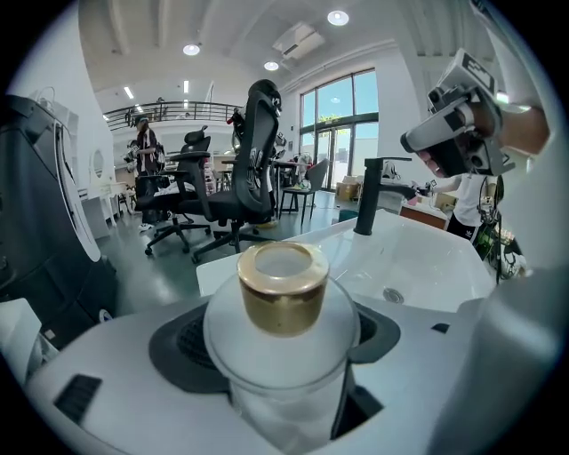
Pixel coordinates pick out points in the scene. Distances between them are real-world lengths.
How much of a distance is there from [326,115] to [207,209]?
5.622 meters

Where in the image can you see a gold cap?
[283,289]

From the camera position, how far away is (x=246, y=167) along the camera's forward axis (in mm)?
626

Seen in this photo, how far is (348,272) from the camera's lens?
0.584 ft

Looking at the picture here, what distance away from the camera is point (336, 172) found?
4527 millimetres

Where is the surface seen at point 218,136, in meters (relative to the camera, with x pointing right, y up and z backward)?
(-2.399, 3.473, -4.130)

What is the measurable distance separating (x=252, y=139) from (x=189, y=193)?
31.42 inches

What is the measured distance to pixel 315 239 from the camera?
250 mm

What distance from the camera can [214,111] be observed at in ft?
12.161

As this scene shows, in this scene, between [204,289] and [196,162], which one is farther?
[196,162]

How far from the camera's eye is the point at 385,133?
2.511 metres

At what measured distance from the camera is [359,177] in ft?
11.682

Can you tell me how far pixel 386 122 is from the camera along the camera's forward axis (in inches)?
92.74

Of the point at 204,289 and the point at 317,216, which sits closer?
the point at 204,289

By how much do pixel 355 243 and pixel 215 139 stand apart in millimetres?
5816

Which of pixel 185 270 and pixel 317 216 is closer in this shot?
pixel 185 270

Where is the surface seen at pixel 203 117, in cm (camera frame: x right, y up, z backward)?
(-291.5, 410.4, -362.9)

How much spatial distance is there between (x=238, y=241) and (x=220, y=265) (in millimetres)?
796
